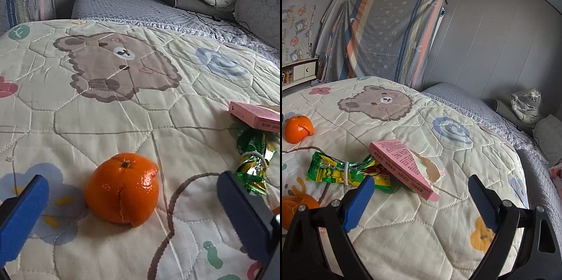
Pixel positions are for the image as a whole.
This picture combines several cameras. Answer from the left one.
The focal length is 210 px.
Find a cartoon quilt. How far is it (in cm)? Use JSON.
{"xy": [98, 96], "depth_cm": 25.9}
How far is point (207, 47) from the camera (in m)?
0.46
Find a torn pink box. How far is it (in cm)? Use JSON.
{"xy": [263, 118], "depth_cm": 21.5}
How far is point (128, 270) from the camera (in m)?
0.12
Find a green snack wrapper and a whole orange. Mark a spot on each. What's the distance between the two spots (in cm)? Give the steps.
Green snack wrapper: at (255, 158), depth ≈ 18.9 cm
Whole orange: at (123, 189), depth ≈ 13.9 cm
Offset in the image plane ≈ 13.5 cm
Depth offset = 18.9 − 13.9 = 5.0 cm
Total distance = √(offset in the image plane² + depth offset²) = √(13.5² + 5.0²) = 14.4 cm
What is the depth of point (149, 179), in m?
0.15
